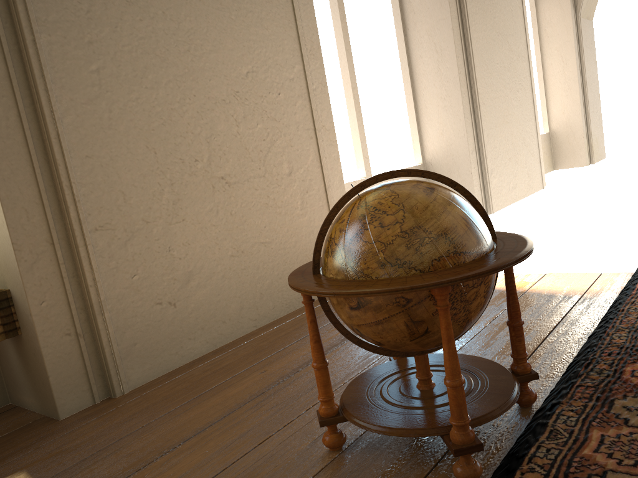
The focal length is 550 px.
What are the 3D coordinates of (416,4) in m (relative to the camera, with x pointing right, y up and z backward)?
(1.74, 4.38, -9.83)

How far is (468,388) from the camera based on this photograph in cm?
294

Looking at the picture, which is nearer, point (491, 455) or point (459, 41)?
point (491, 455)

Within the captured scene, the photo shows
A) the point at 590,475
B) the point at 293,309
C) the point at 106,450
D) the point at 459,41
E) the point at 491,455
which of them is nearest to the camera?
the point at 590,475

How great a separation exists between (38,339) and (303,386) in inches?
77.8

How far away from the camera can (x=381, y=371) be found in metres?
3.38

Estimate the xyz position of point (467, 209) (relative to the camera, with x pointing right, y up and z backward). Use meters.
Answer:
(0.73, 0.20, -2.70)

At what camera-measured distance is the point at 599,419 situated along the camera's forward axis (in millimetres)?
2807

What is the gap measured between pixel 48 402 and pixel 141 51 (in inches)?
116

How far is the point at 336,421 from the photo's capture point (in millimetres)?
2964

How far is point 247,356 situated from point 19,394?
74.1 inches

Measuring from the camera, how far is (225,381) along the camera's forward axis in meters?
4.34

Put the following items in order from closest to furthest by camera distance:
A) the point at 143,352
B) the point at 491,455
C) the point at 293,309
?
the point at 491,455
the point at 143,352
the point at 293,309

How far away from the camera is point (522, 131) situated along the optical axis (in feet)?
38.5

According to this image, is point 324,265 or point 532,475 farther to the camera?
point 324,265

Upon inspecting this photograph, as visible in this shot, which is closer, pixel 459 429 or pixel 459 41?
pixel 459 429

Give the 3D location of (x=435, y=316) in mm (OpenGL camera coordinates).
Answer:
(539, -309, -2565)

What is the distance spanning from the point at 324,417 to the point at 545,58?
15.9 meters

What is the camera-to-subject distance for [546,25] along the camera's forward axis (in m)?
15.8

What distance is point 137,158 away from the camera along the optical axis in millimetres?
4636

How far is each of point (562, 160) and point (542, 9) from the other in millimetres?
4338

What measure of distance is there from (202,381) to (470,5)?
8.55 m

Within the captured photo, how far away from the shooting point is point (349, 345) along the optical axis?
4.65m
